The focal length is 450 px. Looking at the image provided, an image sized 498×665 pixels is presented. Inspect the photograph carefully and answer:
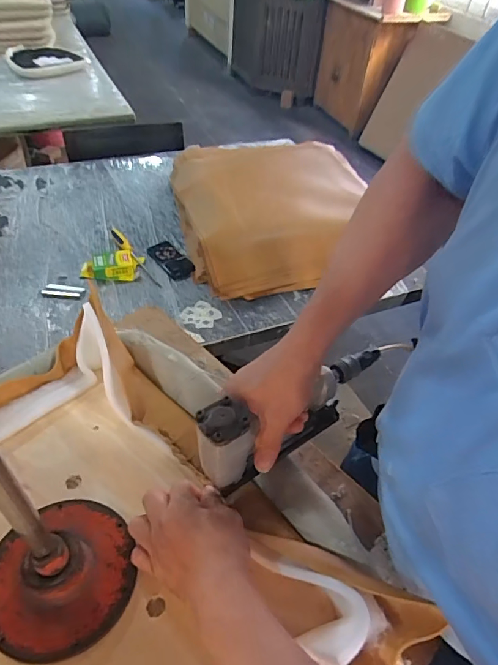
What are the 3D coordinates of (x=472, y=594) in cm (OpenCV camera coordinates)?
(13.3, 15.5, 26.6)

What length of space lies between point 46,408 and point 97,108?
87.69 inches

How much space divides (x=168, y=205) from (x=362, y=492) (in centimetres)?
124.4

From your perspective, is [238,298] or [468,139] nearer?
[468,139]

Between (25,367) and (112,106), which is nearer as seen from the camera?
(25,367)

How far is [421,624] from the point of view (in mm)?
388

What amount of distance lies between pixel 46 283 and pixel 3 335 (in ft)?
0.684

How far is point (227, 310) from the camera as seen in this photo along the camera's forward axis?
1.239 meters

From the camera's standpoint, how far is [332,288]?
1.410ft

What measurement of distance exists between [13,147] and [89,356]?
7.132ft

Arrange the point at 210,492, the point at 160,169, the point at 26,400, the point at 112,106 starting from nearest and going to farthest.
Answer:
the point at 210,492 < the point at 26,400 < the point at 160,169 < the point at 112,106

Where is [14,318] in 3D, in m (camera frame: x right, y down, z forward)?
(-0.604, -0.037, 1.154)

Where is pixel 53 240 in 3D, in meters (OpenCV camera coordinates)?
(-0.599, -0.282, 1.373)

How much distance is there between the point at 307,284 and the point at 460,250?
3.457 ft

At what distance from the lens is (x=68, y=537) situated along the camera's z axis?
43.1 centimetres

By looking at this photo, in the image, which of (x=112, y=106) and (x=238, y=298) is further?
(x=112, y=106)

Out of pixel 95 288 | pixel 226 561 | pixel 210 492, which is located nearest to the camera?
pixel 226 561

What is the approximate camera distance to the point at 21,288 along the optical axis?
1.228m

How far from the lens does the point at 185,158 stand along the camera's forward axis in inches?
59.25

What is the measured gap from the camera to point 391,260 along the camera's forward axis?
433 mm

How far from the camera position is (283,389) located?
1.437ft

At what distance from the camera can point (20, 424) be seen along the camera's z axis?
0.569m

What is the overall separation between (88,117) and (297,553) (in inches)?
96.04
